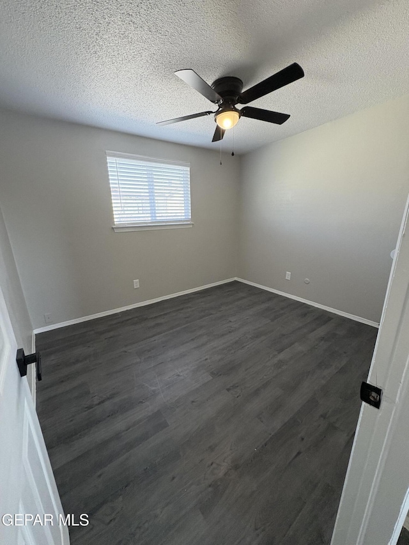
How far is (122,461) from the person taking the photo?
1231 millimetres

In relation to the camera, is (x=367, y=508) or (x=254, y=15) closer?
(x=367, y=508)

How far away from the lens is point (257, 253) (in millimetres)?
3973

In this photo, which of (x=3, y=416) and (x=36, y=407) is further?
(x=36, y=407)

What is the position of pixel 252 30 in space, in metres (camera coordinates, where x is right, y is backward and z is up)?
(0.30, -1.29, 1.49)

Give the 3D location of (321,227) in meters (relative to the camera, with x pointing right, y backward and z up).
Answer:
(1.66, -2.98, 0.64)

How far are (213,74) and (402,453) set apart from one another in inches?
92.4

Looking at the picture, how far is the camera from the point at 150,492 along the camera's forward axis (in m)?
1.09

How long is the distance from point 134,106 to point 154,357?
2.53m

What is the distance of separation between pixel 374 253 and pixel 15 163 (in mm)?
4183

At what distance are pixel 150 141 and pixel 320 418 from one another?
3635 mm

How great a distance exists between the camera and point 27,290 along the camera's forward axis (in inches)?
97.2

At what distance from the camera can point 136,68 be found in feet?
5.11

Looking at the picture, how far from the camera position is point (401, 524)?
58 cm

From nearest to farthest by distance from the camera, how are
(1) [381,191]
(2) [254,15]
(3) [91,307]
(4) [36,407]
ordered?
(2) [254,15], (4) [36,407], (1) [381,191], (3) [91,307]

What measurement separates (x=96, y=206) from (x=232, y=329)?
2.37 metres

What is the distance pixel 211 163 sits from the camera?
143 inches

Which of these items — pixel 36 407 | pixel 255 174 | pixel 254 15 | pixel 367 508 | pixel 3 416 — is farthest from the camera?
pixel 255 174

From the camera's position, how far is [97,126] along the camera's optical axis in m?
2.53

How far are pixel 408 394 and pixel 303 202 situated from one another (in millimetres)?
3120

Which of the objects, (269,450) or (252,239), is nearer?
(269,450)

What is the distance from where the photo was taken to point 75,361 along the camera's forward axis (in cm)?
207

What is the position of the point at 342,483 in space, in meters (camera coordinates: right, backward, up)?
(0.74, -1.12, -1.13)
